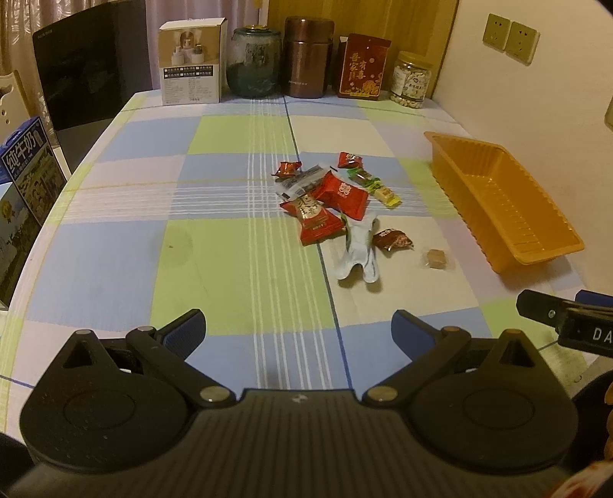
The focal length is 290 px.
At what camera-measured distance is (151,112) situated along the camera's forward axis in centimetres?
51.2

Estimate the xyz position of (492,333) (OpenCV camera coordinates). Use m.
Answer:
(0.215, 0.101, 0.253)

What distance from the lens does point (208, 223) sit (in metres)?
0.325

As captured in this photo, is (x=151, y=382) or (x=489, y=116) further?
(x=489, y=116)

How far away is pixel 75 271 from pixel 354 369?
316mm

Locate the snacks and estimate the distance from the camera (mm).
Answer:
(333, 199), 348 mm

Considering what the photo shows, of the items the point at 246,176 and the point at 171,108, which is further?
the point at 171,108

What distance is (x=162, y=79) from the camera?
19.09 inches

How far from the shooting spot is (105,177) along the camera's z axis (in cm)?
36.5

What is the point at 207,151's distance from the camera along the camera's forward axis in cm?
42.4

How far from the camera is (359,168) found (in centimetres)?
40.3

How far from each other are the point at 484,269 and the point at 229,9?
4.905 ft

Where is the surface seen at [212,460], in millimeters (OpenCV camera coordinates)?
(-16, 39, 39)

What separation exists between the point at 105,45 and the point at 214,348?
0.831 metres

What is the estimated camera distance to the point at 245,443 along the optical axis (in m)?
0.045

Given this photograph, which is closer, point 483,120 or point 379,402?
point 379,402

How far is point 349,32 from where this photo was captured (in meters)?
0.565

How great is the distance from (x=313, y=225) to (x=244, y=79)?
42.7 centimetres
